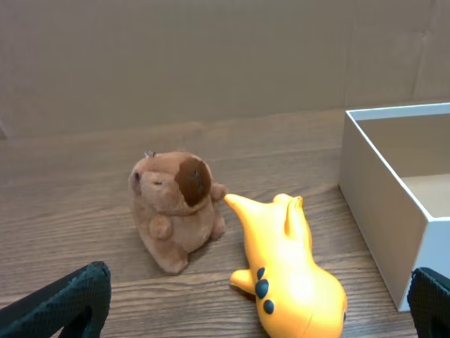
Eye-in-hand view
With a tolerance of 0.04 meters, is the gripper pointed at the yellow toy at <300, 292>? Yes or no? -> No.
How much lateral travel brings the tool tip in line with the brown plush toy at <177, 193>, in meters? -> About 0.072 meters left, I think.
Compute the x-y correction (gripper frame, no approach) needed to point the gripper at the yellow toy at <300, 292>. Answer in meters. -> Shift 0.026 meters right and 0.088 meters down.
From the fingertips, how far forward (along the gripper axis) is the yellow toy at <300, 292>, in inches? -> 2.9 inches from the fingertips.
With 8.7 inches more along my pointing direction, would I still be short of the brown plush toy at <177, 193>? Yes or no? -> No.
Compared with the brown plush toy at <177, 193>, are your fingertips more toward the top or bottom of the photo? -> The fingertips are closer to the bottom edge than the brown plush toy at <177, 193>.
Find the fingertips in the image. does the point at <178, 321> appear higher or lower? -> The point at <178, 321> is lower in the image.
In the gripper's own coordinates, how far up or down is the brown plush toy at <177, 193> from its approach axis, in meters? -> The gripper should go 0.059 meters down.
